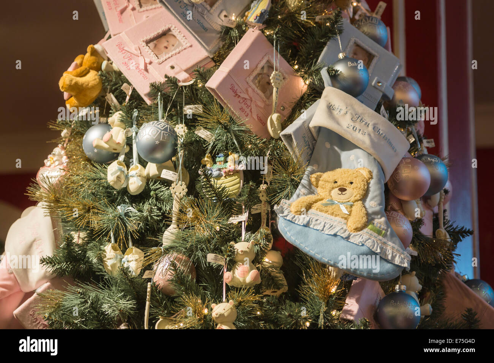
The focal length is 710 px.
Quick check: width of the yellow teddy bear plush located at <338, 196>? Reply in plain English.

The real width of the yellow teddy bear plush located at <338, 196> is roughly 0.14 metres.

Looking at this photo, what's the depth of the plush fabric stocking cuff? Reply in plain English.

In camera coordinates, the plush fabric stocking cuff has a depth of 1.40 metres.

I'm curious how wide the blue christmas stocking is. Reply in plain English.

The width across the blue christmas stocking works out to 0.21 metres.

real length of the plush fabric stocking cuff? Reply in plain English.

At its longest, the plush fabric stocking cuff measures roughly 0.20 metres.

